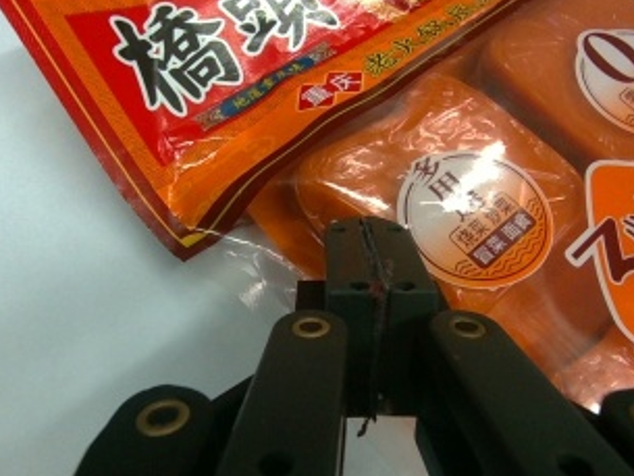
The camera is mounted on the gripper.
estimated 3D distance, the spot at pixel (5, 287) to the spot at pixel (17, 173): 0.034 m
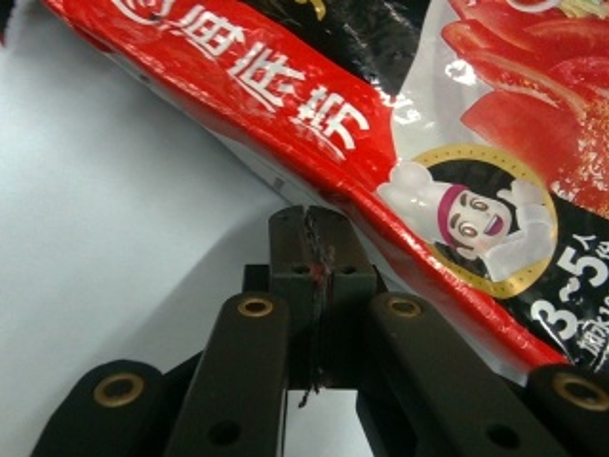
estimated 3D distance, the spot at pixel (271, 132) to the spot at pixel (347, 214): 0.025 m
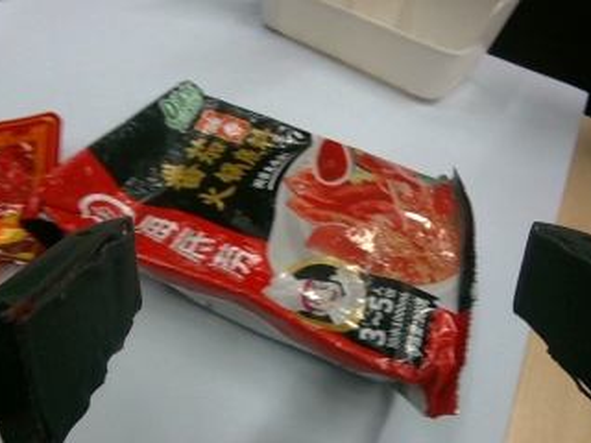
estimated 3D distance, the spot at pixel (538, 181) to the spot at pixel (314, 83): 0.202 m
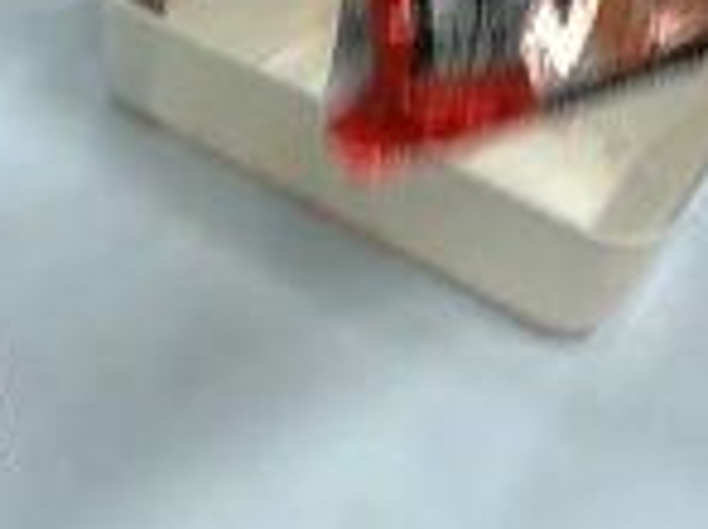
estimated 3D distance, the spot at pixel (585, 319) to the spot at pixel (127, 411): 0.151 m
